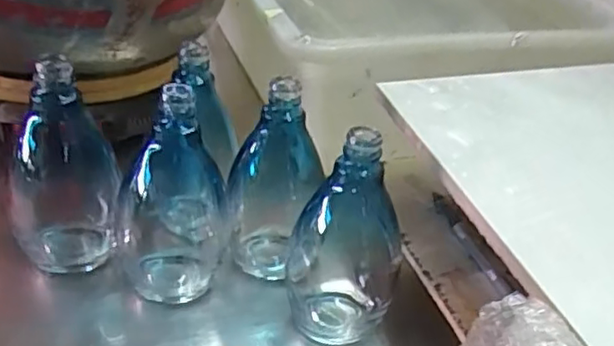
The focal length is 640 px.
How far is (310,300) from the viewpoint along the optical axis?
0.446 metres

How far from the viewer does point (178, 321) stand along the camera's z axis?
428mm

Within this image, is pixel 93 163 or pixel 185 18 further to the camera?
pixel 185 18

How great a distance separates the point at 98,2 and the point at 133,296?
0.209m

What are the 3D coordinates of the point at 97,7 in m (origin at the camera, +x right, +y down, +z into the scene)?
(-0.147, -0.115, 0.479)

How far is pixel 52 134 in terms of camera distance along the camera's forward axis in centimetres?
43.4

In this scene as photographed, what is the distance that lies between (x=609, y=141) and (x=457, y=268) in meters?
0.128

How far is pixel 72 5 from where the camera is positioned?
1.562 ft

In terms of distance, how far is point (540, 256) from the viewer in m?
0.322

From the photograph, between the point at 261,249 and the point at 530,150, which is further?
the point at 261,249

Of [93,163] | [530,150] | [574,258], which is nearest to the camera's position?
[574,258]

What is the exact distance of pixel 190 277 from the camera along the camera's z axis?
0.454 metres

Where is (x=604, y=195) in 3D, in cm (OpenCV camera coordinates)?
(17.0, 1.3, 35.7)

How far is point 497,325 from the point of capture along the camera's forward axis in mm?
271

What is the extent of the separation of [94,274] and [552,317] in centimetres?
32.5

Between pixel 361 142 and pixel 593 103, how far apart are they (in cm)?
19.3

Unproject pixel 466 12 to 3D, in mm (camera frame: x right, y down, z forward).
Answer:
(192, -188, 779)

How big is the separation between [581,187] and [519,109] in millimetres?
92

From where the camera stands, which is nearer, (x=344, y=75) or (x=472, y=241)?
(x=472, y=241)

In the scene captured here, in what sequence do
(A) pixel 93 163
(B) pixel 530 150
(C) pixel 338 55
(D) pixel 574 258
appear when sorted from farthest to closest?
(C) pixel 338 55, (A) pixel 93 163, (B) pixel 530 150, (D) pixel 574 258

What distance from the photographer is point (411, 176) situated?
0.507 metres

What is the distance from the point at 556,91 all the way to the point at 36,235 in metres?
0.389

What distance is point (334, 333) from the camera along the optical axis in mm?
436
